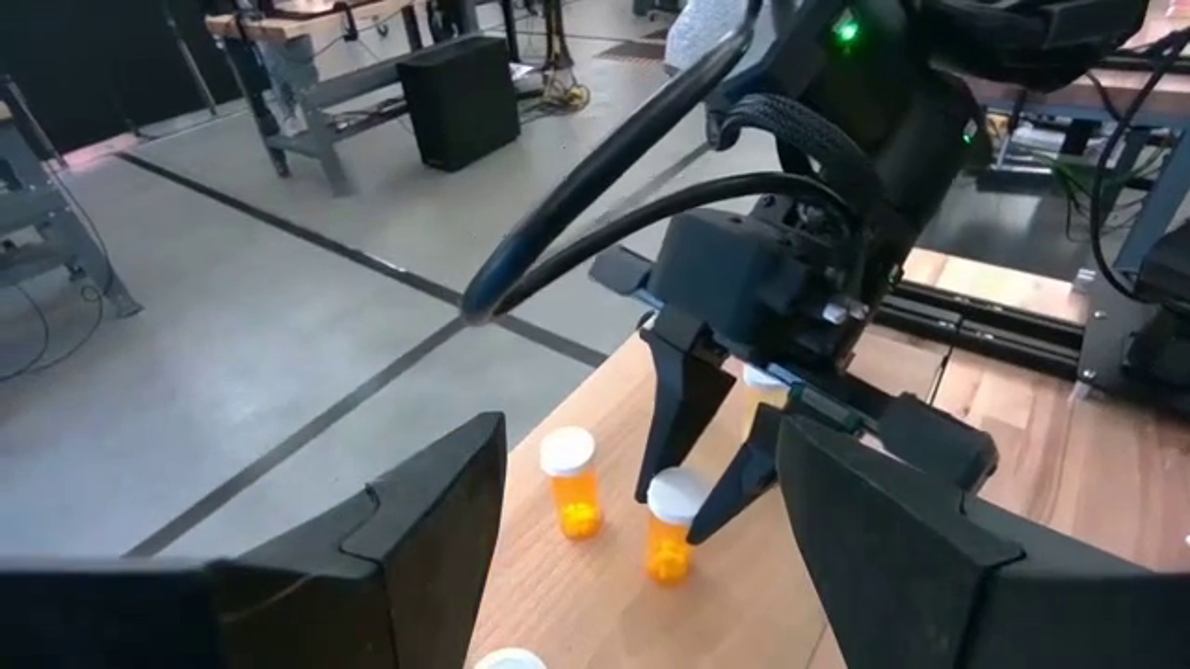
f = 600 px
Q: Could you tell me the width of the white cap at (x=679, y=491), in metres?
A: 0.023 metres.
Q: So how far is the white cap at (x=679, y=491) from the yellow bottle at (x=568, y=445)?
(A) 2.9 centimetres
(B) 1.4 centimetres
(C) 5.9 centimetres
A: (C)
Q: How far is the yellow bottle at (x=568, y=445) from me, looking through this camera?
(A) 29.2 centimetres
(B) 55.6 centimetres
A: (A)
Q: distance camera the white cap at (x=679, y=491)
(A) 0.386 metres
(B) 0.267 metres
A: (B)
